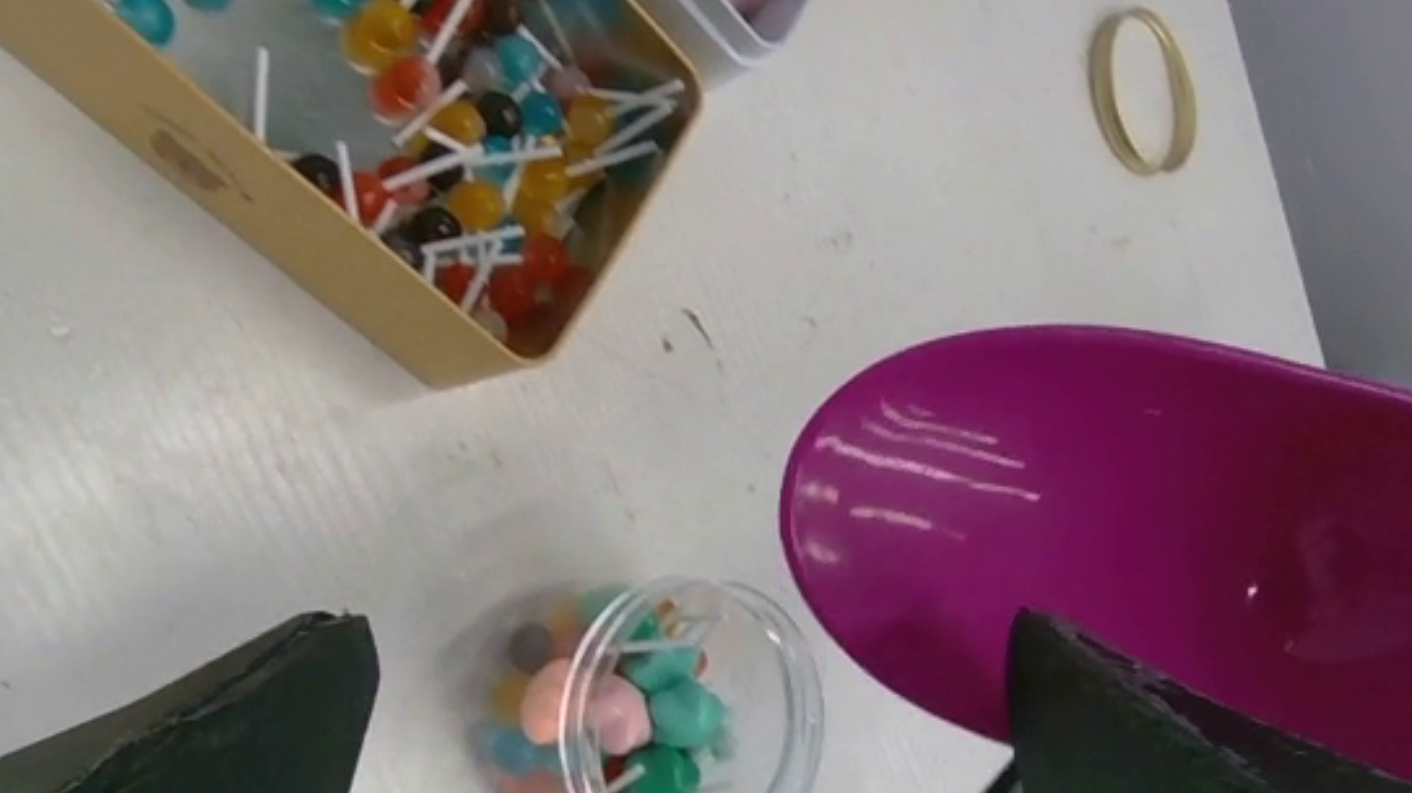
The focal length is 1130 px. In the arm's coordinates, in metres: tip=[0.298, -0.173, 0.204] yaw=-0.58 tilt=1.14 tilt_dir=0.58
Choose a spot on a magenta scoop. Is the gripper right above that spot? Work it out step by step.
Magenta scoop: pixel (1322, 539)
Where the gripper would land: (201, 632)
Offset right in the image ≈ 0.074 m
Offset up in the image ≈ 0.015 m
Image right, in the arm's axes = (cos(yaw), sin(yaw)) = (cos(-0.58), sin(-0.58)) = (0.836, -0.548)
Image up, in the arm's axes = (-sin(yaw), cos(yaw)) = (0.548, 0.836)
Move = offset right · image right + offset up · image up = 0.074 · (0.836, -0.548) + 0.015 · (0.548, 0.836) = (0.070, -0.028) m
Goal = tip + move = (0.298, -0.173) + (0.070, -0.028) = (0.368, -0.201) m
Distance to move = √(0.070² + (-0.028)²) = 0.075 m
Lined up (within 0.02 m)? 0.075 ≥ 0.02, so no
